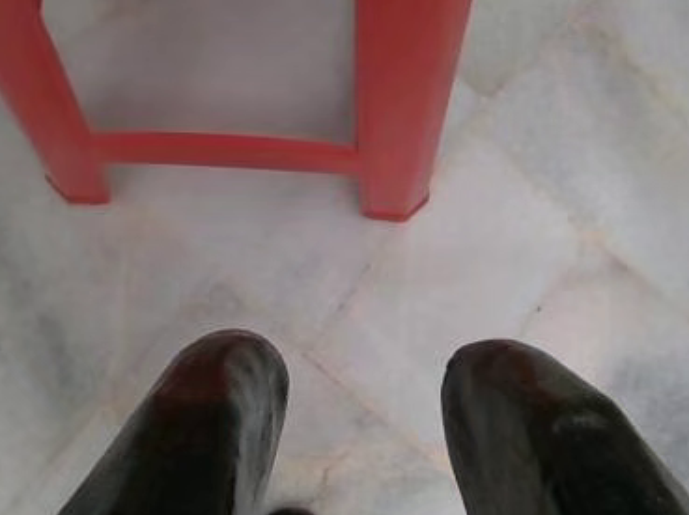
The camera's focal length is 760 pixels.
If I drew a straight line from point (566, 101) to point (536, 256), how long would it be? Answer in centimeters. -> 15
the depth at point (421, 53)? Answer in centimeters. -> 43
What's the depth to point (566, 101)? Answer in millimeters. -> 715
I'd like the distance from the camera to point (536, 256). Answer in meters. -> 0.68
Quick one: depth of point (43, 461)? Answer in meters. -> 0.63
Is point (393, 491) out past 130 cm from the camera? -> no
